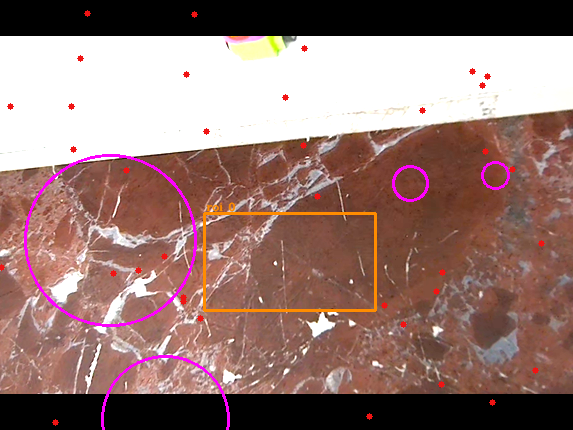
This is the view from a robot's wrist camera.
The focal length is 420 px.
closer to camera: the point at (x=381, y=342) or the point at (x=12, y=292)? point at (x=381, y=342)
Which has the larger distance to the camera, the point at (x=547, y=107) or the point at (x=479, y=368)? point at (x=479, y=368)
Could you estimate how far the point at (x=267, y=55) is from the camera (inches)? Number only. 7.2
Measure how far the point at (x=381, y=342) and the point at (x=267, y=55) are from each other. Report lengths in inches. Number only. 5.1
